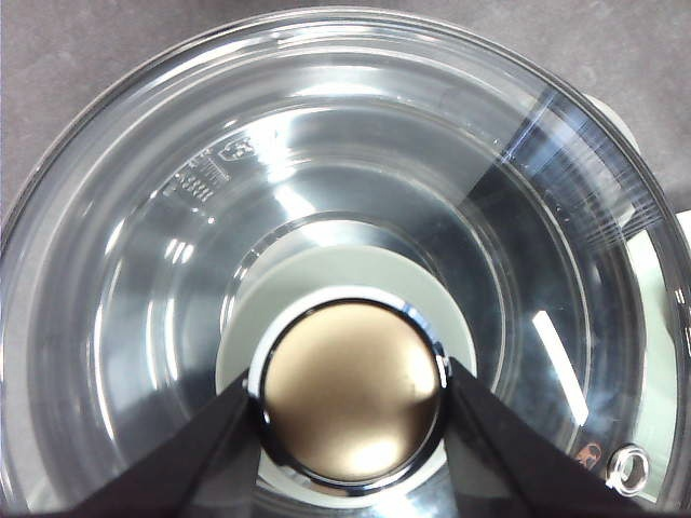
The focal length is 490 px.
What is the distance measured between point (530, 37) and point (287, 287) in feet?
0.990

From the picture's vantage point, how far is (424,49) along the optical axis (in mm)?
176

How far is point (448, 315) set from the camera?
0.148m

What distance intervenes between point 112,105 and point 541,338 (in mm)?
207

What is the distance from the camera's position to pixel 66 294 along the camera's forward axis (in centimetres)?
18.0

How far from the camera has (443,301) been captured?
148 millimetres

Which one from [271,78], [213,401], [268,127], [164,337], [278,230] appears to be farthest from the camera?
[278,230]

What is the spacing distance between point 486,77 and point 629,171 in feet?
0.202

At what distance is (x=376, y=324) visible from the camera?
0.110 metres

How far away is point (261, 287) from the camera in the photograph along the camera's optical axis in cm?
14.0

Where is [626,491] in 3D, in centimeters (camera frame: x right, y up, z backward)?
(9.3, -8.1, -17.1)

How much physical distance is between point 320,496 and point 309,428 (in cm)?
2.0

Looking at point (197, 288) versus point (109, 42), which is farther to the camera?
point (109, 42)

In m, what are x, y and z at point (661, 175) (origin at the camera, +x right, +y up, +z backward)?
(0.215, 0.059, -0.352)

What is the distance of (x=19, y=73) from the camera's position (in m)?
0.323

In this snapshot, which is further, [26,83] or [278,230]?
[26,83]

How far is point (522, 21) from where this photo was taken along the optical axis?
0.350 meters

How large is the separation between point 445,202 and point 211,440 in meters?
0.208

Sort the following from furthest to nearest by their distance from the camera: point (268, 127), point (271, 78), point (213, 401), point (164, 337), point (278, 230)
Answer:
point (278, 230) > point (164, 337) > point (268, 127) > point (271, 78) > point (213, 401)

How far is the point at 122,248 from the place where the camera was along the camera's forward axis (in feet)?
0.646

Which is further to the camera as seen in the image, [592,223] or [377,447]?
[592,223]

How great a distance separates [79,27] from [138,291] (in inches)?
8.60

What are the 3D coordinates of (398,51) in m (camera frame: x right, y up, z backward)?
(0.014, 0.075, -0.177)
